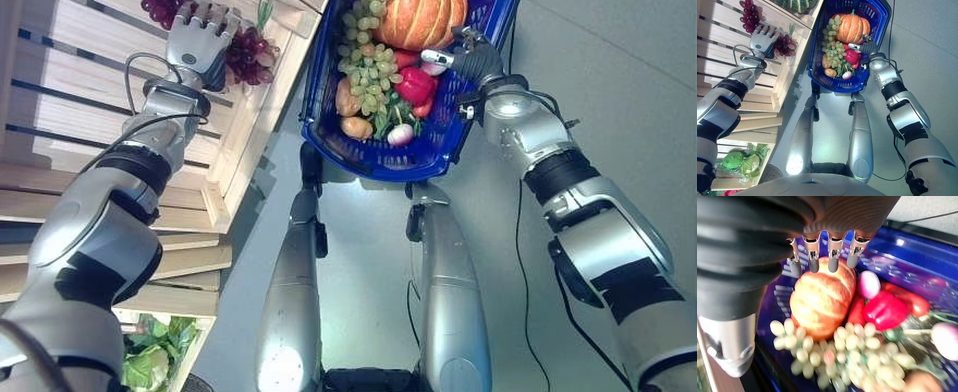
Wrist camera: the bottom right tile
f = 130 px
The distance from the camera to the spot at pixel (858, 210) is 2.7 in.
The spot at pixel (940, 324) lies at roughly 11.2 in from the camera.
In the depth comparison of the spot at pixel (758, 248) and the spot at pixel (885, 275), the closer one is the spot at pixel (758, 248).
